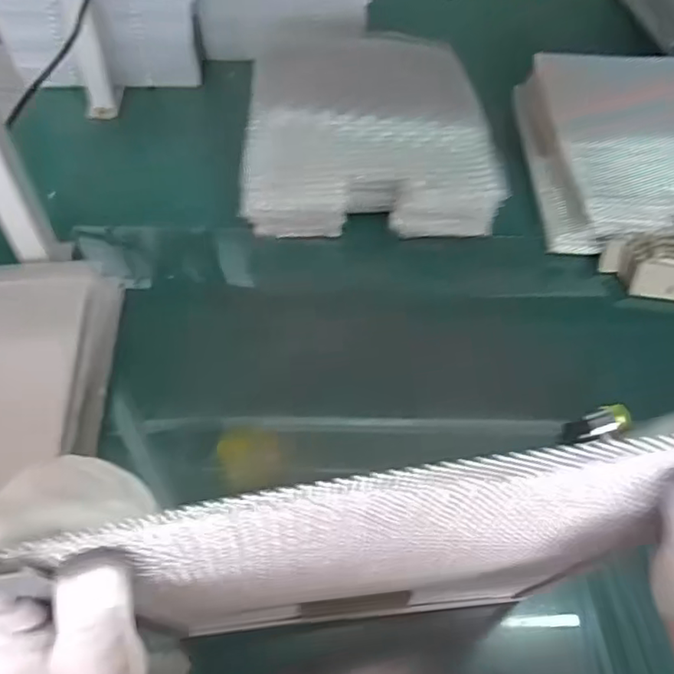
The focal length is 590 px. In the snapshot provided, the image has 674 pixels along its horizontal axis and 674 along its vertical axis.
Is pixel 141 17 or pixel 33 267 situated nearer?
pixel 33 267

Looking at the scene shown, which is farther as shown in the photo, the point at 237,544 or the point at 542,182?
the point at 542,182

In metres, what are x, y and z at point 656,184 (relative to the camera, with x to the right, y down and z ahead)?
(0.372, -0.178, 0.688)

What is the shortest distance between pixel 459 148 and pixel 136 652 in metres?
0.61

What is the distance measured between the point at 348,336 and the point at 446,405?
157 millimetres

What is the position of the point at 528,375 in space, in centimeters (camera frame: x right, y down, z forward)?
(23.3, 4.7, 71.8)

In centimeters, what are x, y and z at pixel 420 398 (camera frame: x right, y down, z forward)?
(10.9, 8.0, 76.7)

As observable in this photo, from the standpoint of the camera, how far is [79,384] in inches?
21.05

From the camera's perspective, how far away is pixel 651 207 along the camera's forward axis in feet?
2.27

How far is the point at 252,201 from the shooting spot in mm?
652

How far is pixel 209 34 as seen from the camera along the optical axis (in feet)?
2.97

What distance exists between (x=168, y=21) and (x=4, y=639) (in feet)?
2.69

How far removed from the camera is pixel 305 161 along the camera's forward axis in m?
0.66

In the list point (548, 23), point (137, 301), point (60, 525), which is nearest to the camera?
point (60, 525)

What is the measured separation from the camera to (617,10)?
119.1cm

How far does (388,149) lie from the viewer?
0.68m

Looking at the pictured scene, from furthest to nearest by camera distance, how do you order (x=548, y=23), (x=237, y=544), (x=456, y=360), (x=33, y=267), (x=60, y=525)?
(x=548, y=23) → (x=456, y=360) → (x=33, y=267) → (x=237, y=544) → (x=60, y=525)

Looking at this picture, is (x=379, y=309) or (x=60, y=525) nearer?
(x=60, y=525)

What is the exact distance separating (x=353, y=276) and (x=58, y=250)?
1.147ft

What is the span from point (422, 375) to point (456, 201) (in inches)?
8.94

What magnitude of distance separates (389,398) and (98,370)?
374 mm

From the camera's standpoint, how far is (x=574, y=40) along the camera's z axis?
1299 millimetres

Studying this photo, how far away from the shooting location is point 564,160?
0.76 metres
